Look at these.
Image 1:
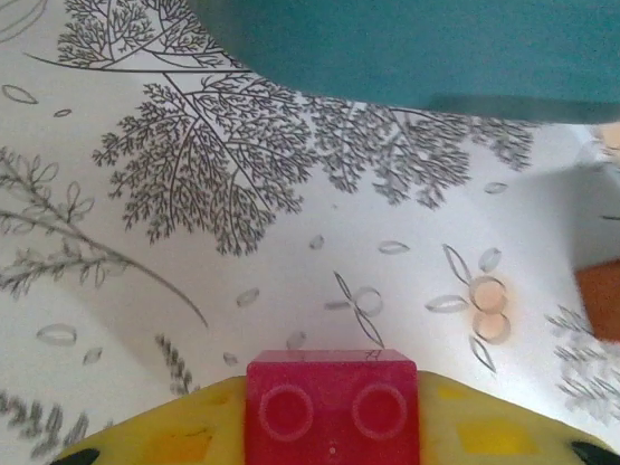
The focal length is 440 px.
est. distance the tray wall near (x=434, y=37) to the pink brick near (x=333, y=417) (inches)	2.6
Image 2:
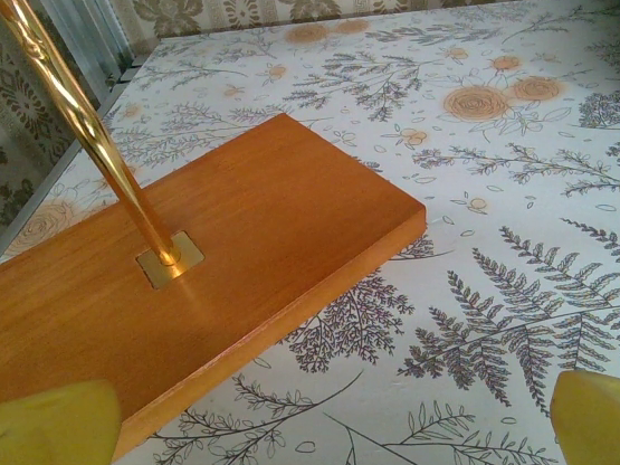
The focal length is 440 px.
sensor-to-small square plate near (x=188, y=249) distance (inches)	8.1
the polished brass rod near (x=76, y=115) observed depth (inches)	6.0
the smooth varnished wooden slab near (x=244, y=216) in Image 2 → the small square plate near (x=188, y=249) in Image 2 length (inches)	1.2
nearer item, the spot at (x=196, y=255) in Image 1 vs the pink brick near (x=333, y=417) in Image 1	pink brick near (x=333, y=417) in Image 1
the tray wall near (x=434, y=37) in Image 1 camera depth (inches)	2.8
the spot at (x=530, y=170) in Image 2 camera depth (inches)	9.0
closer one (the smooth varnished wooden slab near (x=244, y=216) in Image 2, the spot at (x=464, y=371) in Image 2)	spot at (x=464, y=371) in Image 2
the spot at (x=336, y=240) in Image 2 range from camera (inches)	7.7
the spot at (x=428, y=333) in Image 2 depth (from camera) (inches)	6.9
